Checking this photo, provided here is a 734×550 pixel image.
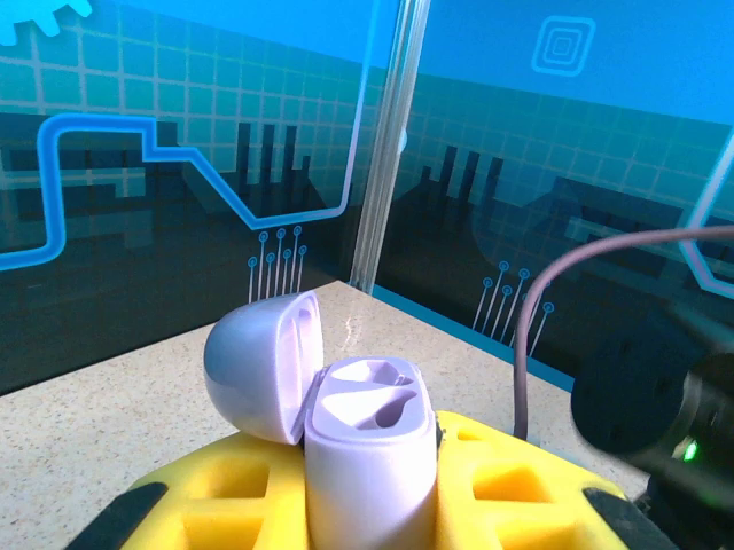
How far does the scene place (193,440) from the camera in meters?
0.46

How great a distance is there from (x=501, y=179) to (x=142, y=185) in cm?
53.4

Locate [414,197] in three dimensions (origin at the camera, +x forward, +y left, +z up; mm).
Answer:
(845, -90, 145)

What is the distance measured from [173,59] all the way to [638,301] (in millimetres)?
695

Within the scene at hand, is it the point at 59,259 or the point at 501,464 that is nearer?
the point at 501,464

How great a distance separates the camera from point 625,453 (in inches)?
6.81

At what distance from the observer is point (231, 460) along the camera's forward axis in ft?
0.22

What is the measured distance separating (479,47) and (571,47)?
0.14 meters

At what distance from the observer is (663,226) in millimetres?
613

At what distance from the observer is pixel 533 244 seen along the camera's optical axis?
72.7cm

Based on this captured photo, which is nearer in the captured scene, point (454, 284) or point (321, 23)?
point (321, 23)

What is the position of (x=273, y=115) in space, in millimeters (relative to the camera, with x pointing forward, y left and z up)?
(633, 133, 227)

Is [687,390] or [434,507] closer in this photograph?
[434,507]

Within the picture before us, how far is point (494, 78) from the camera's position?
0.71 m

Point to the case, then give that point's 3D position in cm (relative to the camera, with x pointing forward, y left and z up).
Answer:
[367,418], at (7.4, 0.0, -2.4)

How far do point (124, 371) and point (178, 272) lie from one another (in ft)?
0.47

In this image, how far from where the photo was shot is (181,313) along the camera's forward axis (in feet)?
2.06

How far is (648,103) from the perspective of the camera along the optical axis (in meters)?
0.59
